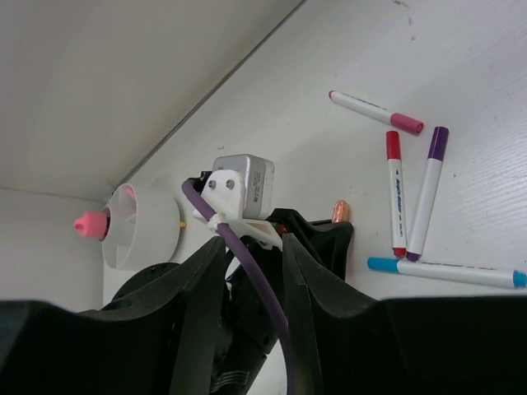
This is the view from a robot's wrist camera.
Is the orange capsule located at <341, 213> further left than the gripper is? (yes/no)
no

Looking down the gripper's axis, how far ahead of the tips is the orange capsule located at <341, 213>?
12.8 cm more.

